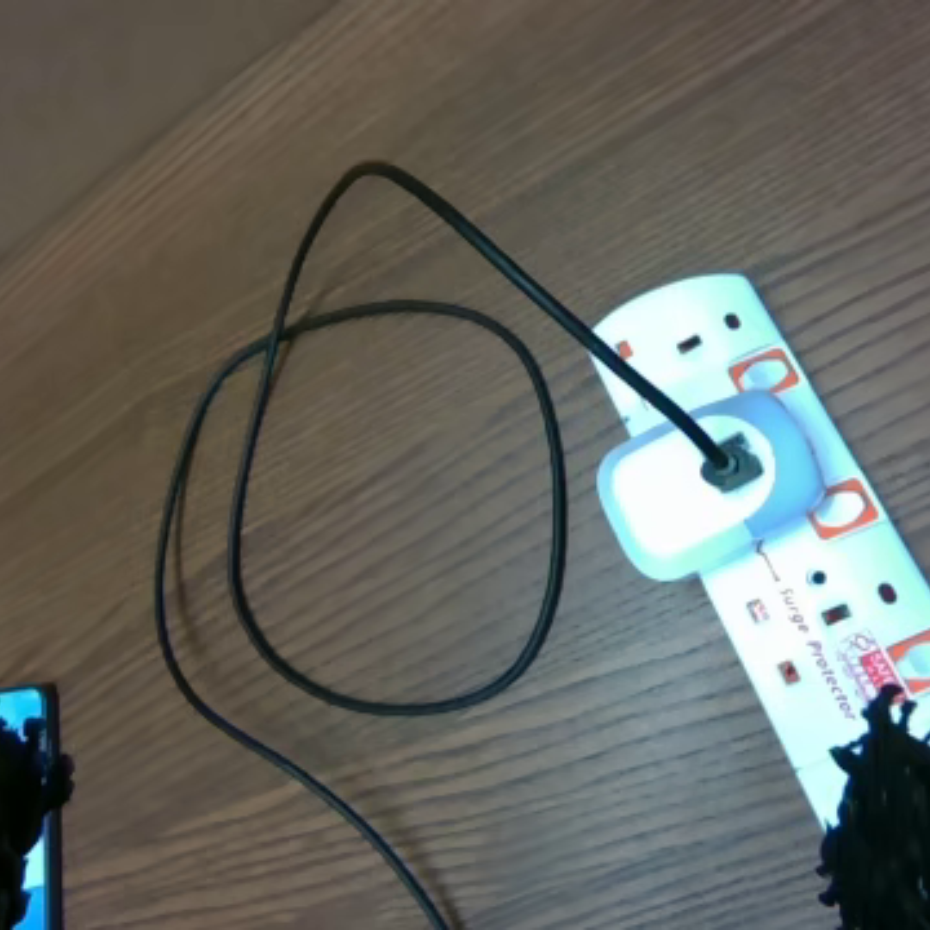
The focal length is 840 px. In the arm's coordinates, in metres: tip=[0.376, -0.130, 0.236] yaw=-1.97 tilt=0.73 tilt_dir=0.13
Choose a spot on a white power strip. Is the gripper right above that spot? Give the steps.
White power strip: pixel (843, 631)
Spot straight below the gripper: (718, 666)
Gap right in the picture ≈ 0.044 m
Gap up in the picture ≈ 0.014 m
Picture right, in the arm's axes = (cos(yaw), sin(yaw)) = (cos(-1.97), sin(-1.97)) = (-0.389, -0.921)
Picture up, in the arm's axes = (-sin(yaw), cos(yaw)) = (0.921, -0.389)
Move = gap right × picture right + gap up × picture up = 0.044 × (-0.389, -0.921) + 0.014 × (0.921, -0.389) = (-0.004, -0.046) m
Target = tip + move = (0.376, -0.130) + (-0.004, -0.046) = (0.372, -0.176) m
Length of the move = √((-0.004)² + (-0.046)²) = 0.046 m
Lined up (within 0.02 m)? 0.046 ≥ 0.02, so no
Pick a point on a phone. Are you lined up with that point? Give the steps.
Phone: pixel (32, 701)
Spot straight below the gripper: (718, 666)
Gap right in the picture ≈ -0.362 m
Gap up in the picture ≈ -0.029 m
Picture right, in the arm's axes = (cos(yaw), sin(yaw)) = (cos(-1.97), sin(-1.97)) = (-0.389, -0.921)
Picture up, in the arm's axes = (-sin(yaw), cos(yaw)) = (0.921, -0.389)
Move = gap right × picture right + gap up × picture up = -0.362 × (-0.389, -0.921) + (-0.029) × (0.921, -0.389) = (0.114, 0.345) m
Target = tip + move = (0.376, -0.130) + (0.114, 0.345) = (0.490, 0.215) m
Length of the move = √(0.114² + 0.345²) = 0.363 m
Lined up (within 0.02 m)? 0.363 ≥ 0.02, so no
